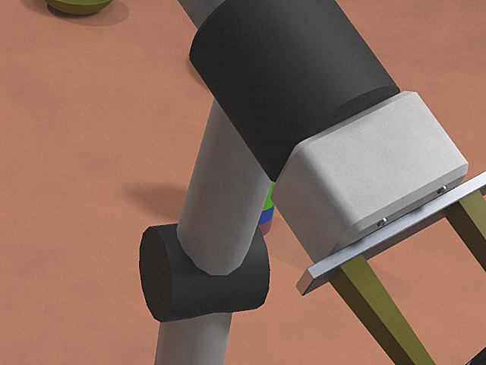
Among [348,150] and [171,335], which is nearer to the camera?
[348,150]

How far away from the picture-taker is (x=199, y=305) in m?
0.856

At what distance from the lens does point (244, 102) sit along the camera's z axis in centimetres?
58.1

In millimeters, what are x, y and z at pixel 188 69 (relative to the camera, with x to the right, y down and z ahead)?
(-61, -127, 1464)

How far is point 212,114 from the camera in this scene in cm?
78.0

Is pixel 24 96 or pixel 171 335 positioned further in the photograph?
pixel 24 96

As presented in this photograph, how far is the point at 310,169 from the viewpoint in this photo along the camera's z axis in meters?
0.557

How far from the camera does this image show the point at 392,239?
0.576 metres

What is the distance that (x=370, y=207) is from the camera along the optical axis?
1.814 feet

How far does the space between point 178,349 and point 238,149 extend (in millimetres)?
182

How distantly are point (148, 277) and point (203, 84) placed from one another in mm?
585

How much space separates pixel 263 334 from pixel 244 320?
0.90 inches

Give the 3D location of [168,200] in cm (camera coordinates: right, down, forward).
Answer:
(-7.0, 1.7, 122.6)

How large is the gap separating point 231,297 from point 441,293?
350mm

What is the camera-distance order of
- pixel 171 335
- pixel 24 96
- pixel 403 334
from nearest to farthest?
pixel 403 334 → pixel 171 335 → pixel 24 96

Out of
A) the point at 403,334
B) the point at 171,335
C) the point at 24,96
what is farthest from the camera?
the point at 24,96

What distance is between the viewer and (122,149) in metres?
1.294

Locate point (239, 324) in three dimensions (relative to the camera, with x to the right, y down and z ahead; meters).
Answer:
(-0.003, 0.117, 1.080)

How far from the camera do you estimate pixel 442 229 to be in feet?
4.107

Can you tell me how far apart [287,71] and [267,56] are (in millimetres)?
11

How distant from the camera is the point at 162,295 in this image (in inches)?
33.77

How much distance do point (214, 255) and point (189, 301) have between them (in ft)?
0.120
